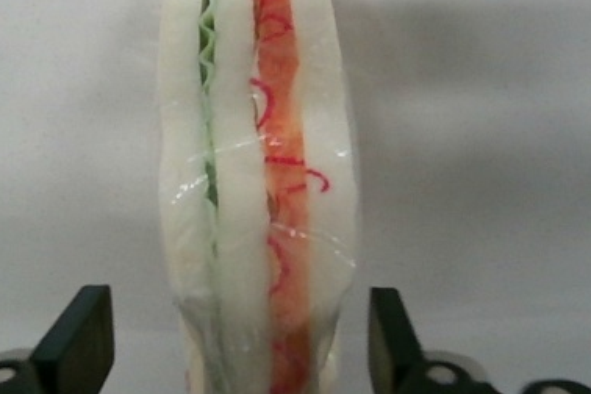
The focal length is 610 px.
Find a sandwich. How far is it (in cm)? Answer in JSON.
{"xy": [257, 202], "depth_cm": 14.7}
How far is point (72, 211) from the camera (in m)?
0.226
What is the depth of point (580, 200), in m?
0.217
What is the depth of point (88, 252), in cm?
23.1
